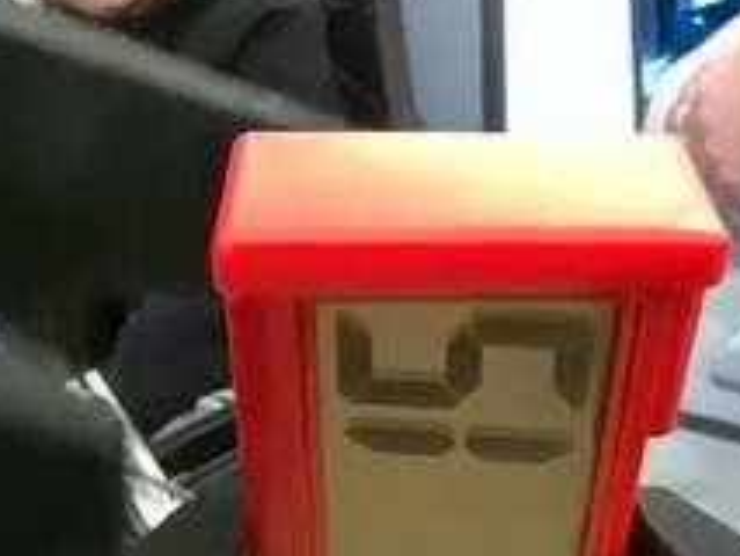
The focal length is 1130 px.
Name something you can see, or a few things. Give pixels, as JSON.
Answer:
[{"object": "pale display window", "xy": [467, 498]}]

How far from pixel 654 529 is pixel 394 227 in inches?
1.35

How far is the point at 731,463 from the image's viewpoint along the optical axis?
211.5 centimetres

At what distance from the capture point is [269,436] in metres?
0.093

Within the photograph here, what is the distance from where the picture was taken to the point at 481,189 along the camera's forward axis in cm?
8.7

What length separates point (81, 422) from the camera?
6.7 cm

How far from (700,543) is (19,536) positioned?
0.053 metres

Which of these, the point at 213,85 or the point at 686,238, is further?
the point at 213,85

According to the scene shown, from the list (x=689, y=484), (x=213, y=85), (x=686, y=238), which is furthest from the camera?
(x=689, y=484)

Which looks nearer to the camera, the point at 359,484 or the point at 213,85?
the point at 359,484

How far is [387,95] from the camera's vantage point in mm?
647

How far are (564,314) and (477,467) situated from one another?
1.6cm

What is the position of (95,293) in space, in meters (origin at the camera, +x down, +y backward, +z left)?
(0.002, -0.138, 0.034)

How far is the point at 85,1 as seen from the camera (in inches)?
48.26

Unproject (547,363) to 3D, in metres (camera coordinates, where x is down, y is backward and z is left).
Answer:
(0.007, -0.089, -0.014)

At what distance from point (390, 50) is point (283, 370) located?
56.8cm

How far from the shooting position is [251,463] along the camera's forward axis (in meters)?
0.096

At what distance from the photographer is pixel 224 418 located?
68.3cm
